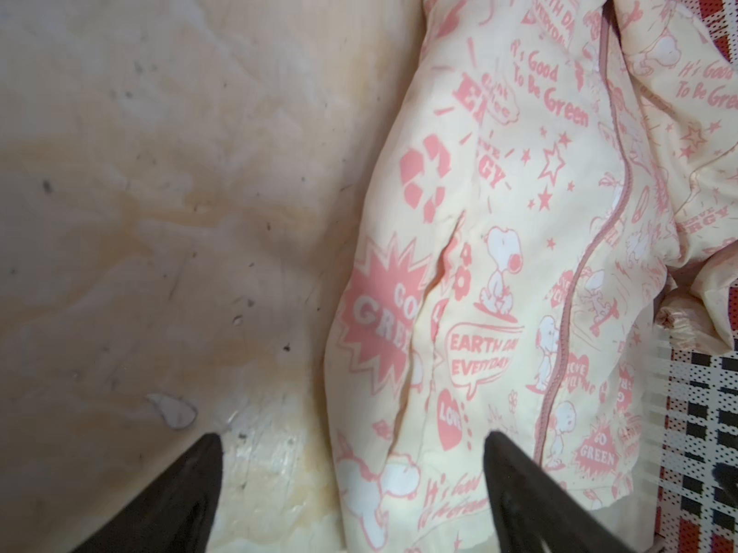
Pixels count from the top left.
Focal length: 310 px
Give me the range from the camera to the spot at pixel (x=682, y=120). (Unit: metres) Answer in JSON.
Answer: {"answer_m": 0.345}
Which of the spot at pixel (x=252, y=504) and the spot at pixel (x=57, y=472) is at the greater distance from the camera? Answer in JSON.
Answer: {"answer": "spot at pixel (x=252, y=504)"}
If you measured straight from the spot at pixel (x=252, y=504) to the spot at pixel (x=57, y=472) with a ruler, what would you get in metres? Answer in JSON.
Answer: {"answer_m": 0.060}
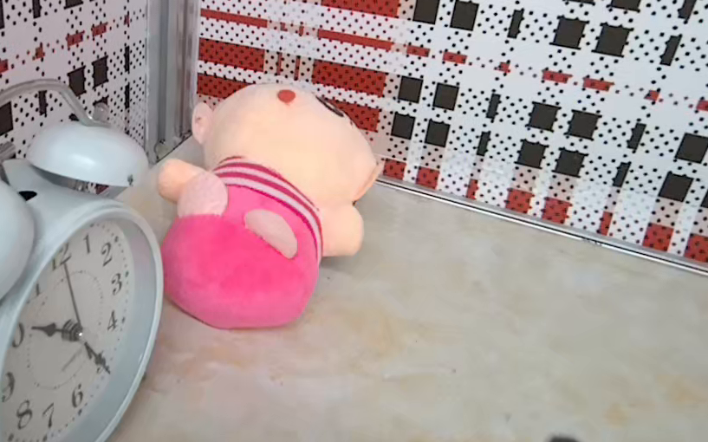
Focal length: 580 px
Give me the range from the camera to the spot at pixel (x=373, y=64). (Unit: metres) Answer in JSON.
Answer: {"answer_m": 0.521}
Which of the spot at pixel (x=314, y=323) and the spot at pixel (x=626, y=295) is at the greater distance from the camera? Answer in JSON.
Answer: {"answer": "spot at pixel (x=626, y=295)"}
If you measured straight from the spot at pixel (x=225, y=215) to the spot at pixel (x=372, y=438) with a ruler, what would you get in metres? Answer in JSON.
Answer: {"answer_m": 0.123}
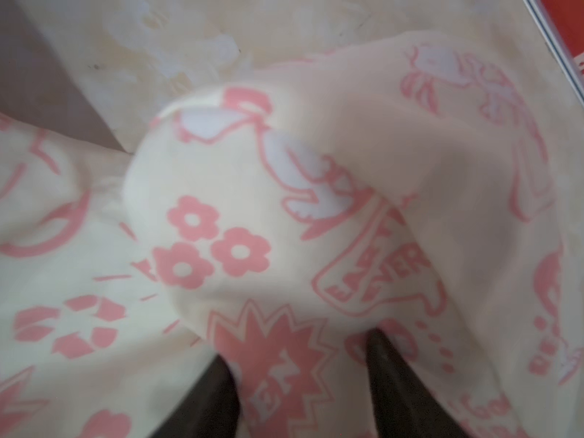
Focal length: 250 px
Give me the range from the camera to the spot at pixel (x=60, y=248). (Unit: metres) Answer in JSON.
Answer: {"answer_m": 0.090}
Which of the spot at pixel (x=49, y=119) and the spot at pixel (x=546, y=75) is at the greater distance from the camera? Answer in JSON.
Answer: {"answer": "spot at pixel (x=546, y=75)"}
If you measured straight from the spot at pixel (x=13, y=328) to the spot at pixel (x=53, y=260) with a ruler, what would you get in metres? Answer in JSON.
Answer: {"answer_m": 0.023}
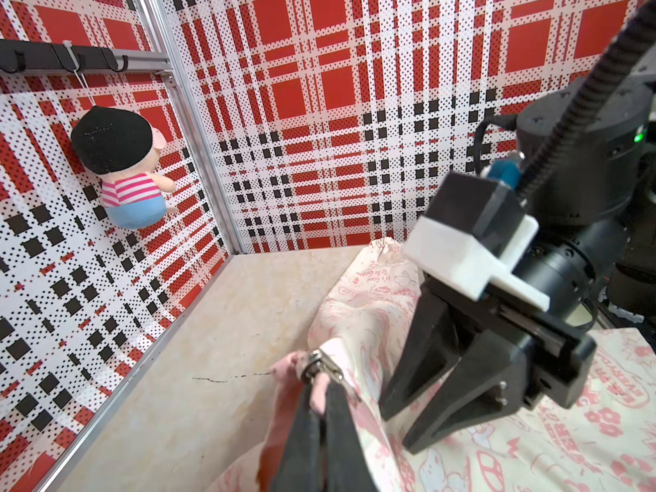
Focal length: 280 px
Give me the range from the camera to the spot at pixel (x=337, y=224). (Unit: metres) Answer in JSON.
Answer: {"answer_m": 0.773}
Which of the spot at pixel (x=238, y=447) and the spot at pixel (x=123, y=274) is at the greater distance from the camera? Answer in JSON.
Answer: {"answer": "spot at pixel (x=123, y=274)"}
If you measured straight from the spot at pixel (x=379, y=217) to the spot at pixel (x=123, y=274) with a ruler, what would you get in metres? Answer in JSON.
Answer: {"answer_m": 0.588}
